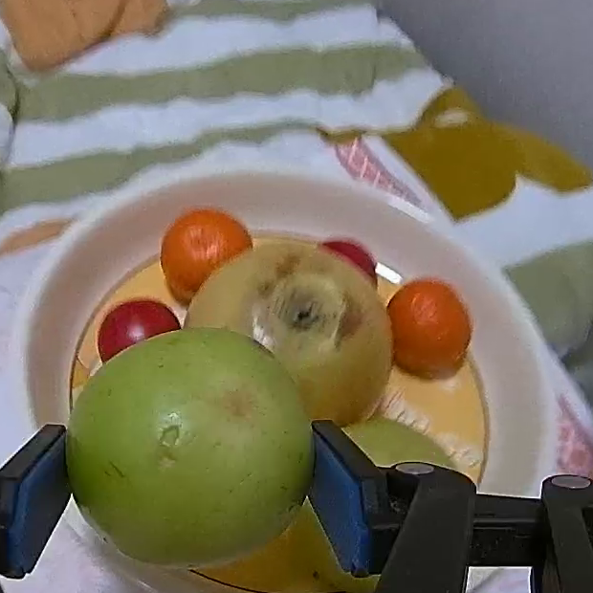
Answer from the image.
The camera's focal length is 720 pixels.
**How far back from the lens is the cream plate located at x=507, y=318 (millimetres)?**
That's 270 mm.

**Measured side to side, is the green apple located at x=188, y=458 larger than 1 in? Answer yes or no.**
Yes.

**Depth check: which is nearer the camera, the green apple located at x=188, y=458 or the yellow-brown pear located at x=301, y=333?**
The green apple is nearer.

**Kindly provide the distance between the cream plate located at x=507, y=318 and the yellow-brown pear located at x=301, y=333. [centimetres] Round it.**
~11 cm

